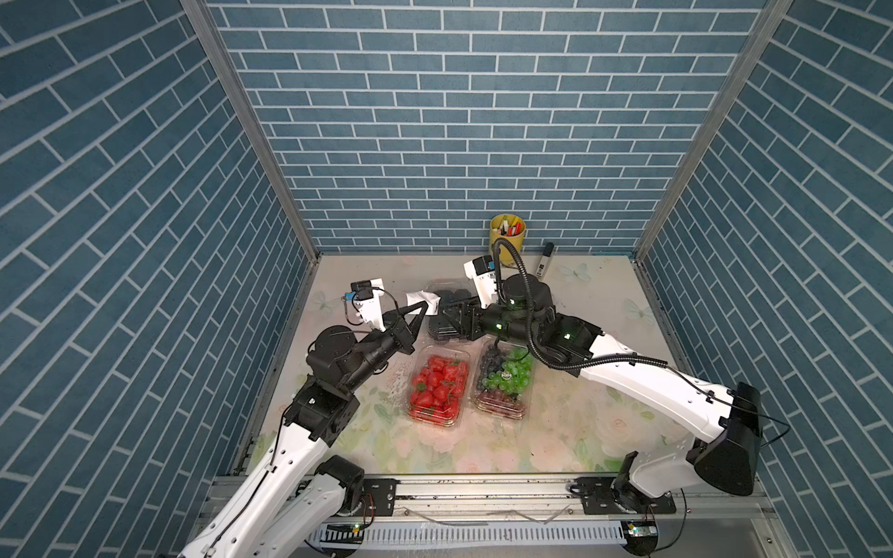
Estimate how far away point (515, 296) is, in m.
0.52
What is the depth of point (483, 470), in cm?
79.0
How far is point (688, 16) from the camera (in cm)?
73.9
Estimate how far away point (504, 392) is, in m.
0.85
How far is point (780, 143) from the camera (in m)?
0.72
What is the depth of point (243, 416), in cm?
87.6
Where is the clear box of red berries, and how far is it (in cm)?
(440, 377), 87.1 cm
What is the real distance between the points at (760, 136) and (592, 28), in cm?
44.8
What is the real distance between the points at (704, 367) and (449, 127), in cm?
96.3
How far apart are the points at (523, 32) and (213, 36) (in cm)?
67.1
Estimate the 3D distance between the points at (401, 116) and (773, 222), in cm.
89.7
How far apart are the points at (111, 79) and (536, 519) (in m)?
1.11
